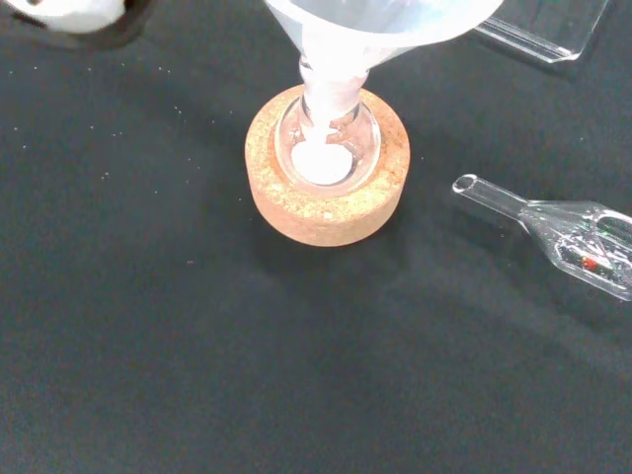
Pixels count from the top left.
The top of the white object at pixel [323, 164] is 4.3 centimetres above the tabletop.
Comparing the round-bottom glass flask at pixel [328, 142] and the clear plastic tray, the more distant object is the clear plastic tray.
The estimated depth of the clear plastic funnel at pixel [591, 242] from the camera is 28.7 centimetres.
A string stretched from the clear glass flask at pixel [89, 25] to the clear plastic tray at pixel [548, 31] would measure 27.0 centimetres.
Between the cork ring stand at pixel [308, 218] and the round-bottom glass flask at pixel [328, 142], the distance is 3.6 centimetres.
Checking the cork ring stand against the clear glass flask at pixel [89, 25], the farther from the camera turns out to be the clear glass flask.
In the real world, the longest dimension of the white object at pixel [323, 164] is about 2.8 centimetres.
